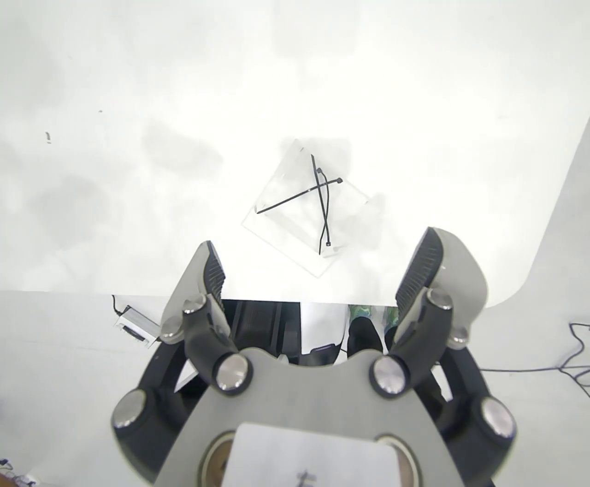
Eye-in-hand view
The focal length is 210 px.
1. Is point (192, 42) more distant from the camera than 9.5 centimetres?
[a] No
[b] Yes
[b] Yes
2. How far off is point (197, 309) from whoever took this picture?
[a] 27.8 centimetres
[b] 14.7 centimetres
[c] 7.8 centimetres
[c] 7.8 centimetres
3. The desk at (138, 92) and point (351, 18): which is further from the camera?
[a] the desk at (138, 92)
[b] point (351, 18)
[a] the desk at (138, 92)
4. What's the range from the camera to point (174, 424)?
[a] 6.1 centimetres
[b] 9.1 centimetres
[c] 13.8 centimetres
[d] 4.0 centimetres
[a] 6.1 centimetres
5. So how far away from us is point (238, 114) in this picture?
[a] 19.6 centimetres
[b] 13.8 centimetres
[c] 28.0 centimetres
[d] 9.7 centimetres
[a] 19.6 centimetres
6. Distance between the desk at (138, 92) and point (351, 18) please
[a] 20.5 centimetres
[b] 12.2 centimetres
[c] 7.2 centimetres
[a] 20.5 centimetres
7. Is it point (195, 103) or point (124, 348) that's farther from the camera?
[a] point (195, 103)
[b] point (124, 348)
[b] point (124, 348)
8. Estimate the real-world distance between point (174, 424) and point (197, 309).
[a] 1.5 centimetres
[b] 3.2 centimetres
[b] 3.2 centimetres
